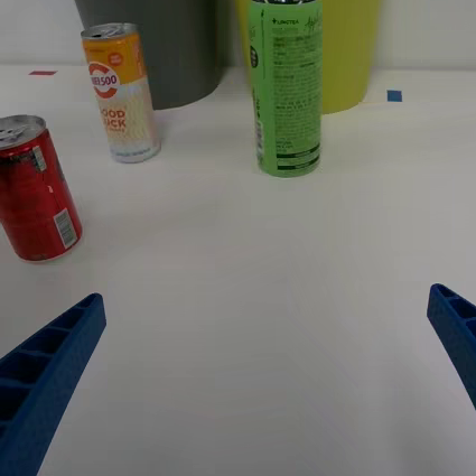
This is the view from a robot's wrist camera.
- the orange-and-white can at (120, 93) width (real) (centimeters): 5.3
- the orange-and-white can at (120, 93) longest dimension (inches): 5.5
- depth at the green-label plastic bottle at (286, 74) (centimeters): 37.0
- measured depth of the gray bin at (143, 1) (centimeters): 49.6
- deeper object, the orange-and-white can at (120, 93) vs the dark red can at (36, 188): orange-and-white can
